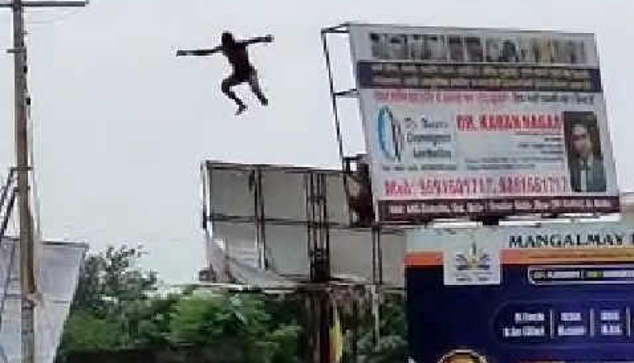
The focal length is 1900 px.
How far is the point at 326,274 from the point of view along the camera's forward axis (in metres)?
30.9

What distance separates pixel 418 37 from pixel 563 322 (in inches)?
193

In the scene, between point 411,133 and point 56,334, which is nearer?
point 411,133

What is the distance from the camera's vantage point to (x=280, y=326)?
2408 inches

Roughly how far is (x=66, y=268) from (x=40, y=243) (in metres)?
7.13

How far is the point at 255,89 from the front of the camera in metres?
22.1

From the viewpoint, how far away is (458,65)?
2803 cm

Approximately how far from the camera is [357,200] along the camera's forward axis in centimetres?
2904

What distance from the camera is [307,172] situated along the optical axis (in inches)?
1220

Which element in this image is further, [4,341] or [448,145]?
[4,341]

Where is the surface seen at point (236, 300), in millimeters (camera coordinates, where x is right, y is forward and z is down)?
(-2523, 59662, 3737)

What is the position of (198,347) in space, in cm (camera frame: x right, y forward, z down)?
(-255, 4065, 357)

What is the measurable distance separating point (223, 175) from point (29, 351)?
5402mm

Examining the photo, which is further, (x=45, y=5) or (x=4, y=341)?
(x=4, y=341)

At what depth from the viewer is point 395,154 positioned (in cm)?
2740

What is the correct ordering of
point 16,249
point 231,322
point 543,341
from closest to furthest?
point 543,341 < point 16,249 < point 231,322

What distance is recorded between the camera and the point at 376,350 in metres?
50.8

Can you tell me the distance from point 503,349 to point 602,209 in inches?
175

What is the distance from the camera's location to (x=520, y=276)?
25508mm

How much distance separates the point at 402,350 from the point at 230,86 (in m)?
35.4

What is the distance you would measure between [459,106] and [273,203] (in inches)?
171

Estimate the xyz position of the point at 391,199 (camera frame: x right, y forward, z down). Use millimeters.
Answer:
(1067, 27227, 256)

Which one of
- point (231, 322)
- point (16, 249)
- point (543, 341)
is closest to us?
point (543, 341)
